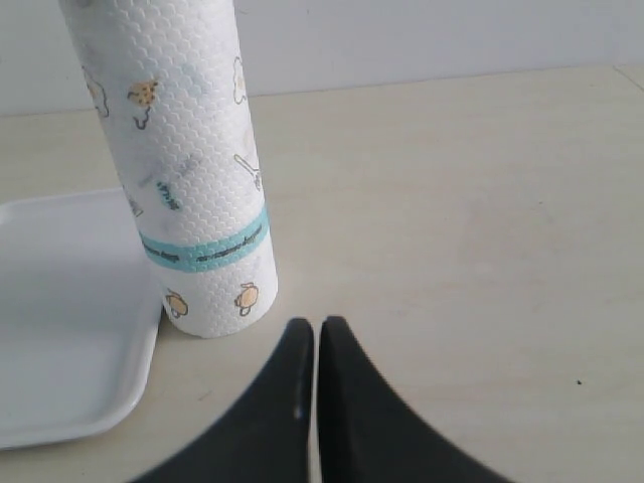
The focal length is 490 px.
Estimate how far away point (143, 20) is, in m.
0.219
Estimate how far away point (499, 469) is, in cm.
25.2
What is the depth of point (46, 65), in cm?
64.0
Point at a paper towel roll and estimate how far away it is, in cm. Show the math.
Location: (186, 170)
Edge pixels: (118, 176), (253, 129)
Span in pixels = √((253 - 118)² + (176 - 129)²) = 143 px
True span ≈ 7.9 cm
Depth = focal length × true span / span in pixels = 490 × 7.9 / 143 = 27.1 cm
